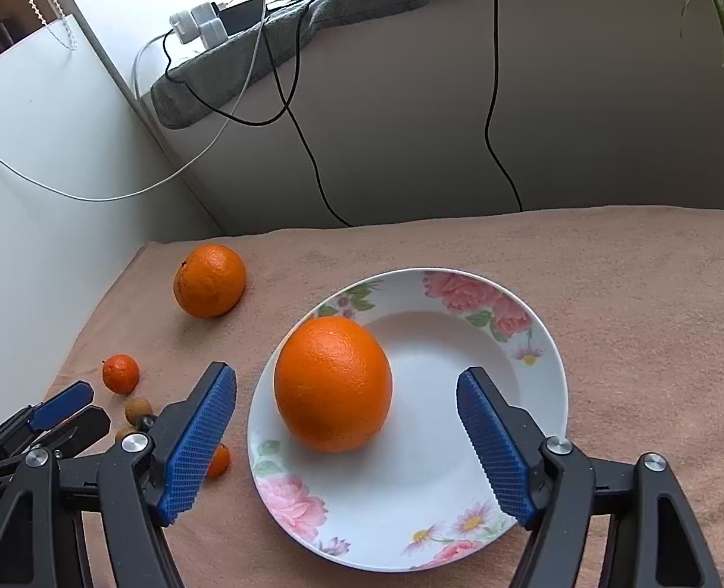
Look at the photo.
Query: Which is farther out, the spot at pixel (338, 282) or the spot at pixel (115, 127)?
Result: In terms of distance to the camera, between the spot at pixel (338, 282) and the spot at pixel (115, 127) the larger belongs to the spot at pixel (115, 127).
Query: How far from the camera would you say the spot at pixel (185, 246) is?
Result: The spot at pixel (185, 246) has a depth from the camera of 0.442 m.
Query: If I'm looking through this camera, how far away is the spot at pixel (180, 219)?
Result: The distance between the lens and the spot at pixel (180, 219) is 0.565 m.
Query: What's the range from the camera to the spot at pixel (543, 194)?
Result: The camera is separated from the spot at pixel (543, 194) by 0.390 m.
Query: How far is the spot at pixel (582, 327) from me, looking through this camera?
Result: The spot at pixel (582, 327) sits 0.202 m from the camera.
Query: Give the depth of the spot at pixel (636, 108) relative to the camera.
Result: Looking through the camera, the spot at pixel (636, 108) is about 0.267 m away.
